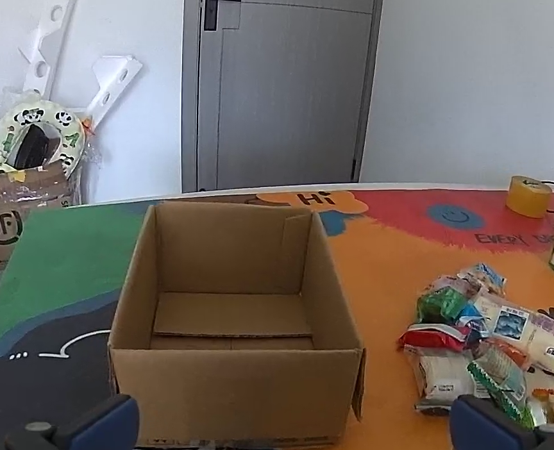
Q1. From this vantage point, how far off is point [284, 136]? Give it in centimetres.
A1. About 220.3 cm.

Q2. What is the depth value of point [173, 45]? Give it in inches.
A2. About 73.8 in.

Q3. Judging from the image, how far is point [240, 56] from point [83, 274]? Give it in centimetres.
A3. About 167.0 cm.

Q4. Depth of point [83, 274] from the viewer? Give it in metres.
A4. About 0.507 m.

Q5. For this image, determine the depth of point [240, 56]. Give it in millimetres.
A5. About 1979 mm.

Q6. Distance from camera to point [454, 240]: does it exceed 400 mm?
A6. Yes.

